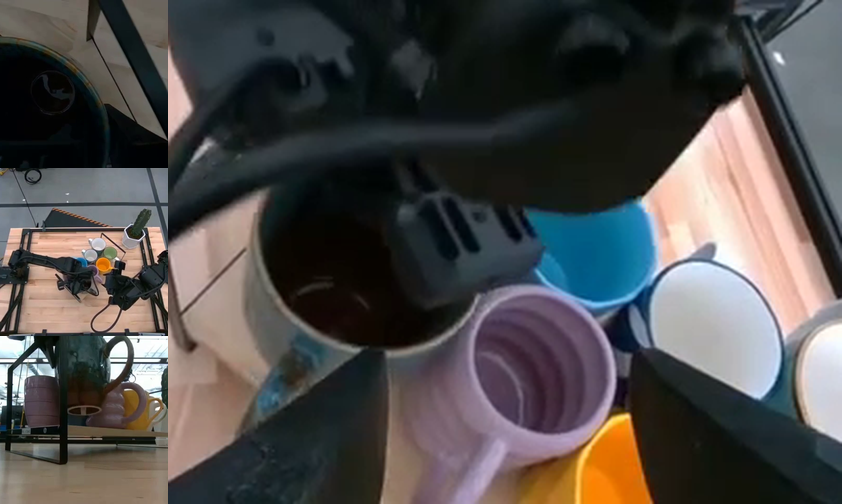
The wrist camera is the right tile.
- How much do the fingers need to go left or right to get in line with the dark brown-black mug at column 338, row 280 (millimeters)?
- Maybe 68 millimeters to the left.
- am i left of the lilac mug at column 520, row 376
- yes
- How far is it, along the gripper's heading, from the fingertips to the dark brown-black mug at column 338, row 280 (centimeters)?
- Roughly 21.5 centimeters.
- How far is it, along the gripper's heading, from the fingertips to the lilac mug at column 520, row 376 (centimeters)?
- Estimated 24.7 centimeters.
